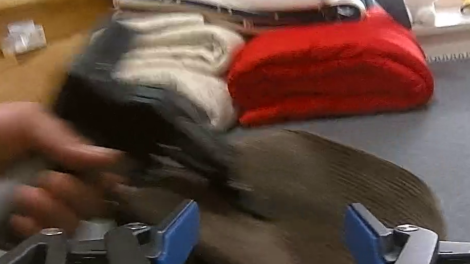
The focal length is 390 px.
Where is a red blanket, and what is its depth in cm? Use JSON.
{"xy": [369, 65], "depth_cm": 98.6}
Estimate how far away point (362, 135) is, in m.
0.939
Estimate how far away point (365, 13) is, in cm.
112.2
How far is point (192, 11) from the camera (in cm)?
121.0
